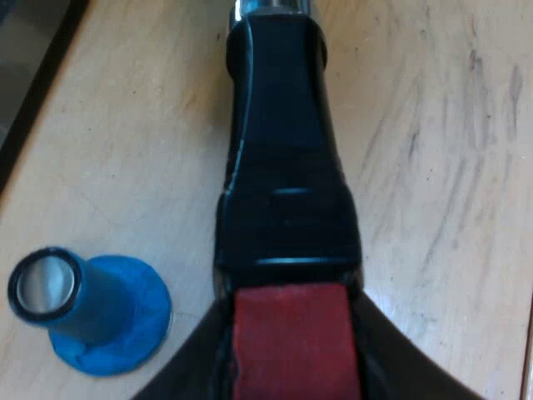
- Would a ruler show the blue tamper at x=92, y=312 as wider than 9 centimeters?
- no
- Guess how far the holder at x=283, y=167 is from the lens. In cm, please.
- 9.9 centimeters
- Report the depth value at the blue tamper at x=92, y=312. In cm, please.
- 17.0 centimeters
- distance camera the pale wooden table at x=441, y=167
In cm, please.
- 24.3 centimeters
